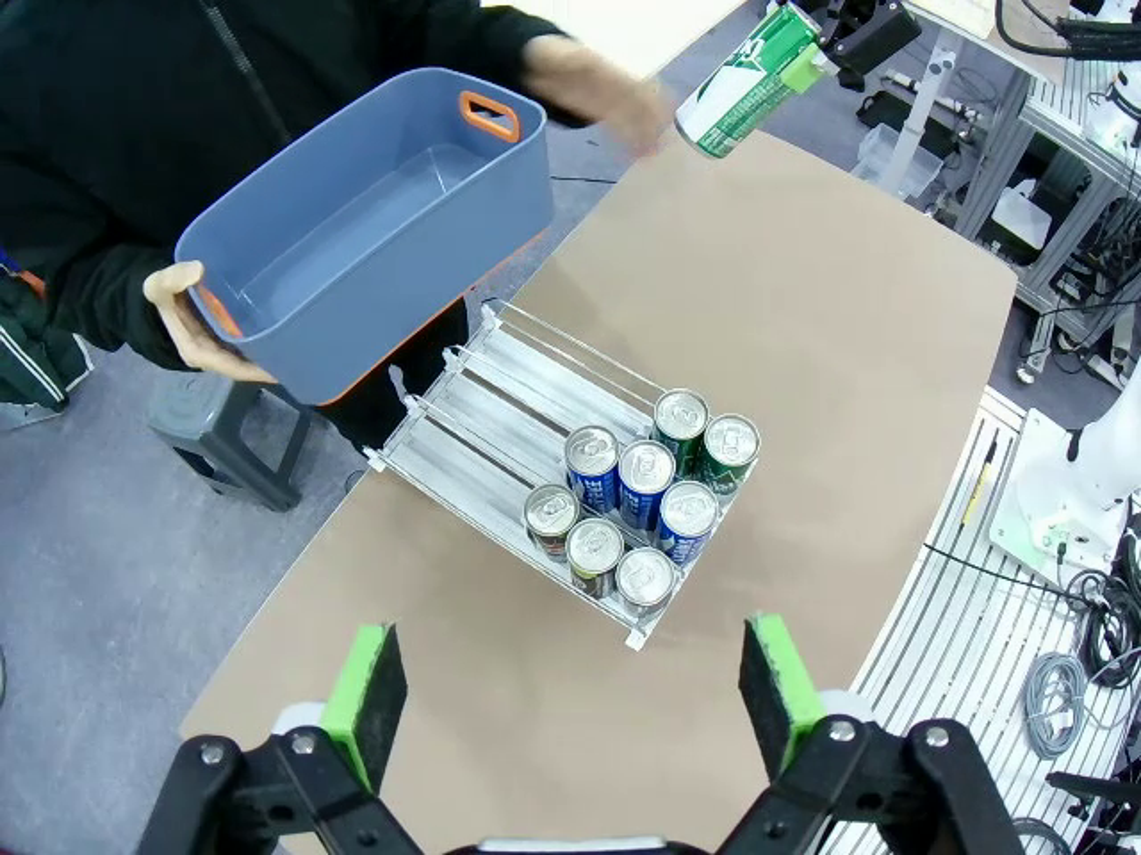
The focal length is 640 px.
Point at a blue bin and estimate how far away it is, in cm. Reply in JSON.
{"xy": [378, 218], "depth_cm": 55.9}
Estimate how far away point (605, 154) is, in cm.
214.4
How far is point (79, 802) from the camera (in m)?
1.303
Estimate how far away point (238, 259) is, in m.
0.516
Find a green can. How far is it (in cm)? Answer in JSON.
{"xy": [731, 446], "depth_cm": 57.5}
